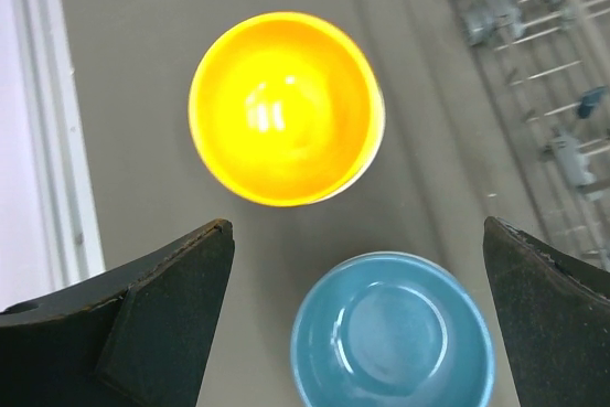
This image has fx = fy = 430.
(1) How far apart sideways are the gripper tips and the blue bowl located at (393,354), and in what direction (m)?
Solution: Right by 0.025 m.
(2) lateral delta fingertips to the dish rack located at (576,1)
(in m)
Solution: Right by 0.095 m.
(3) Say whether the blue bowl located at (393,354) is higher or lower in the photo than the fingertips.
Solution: Lower.
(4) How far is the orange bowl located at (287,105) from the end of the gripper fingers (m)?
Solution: Approx. 0.151 m.
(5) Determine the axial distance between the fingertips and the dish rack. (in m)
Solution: Approx. 0.096 m.
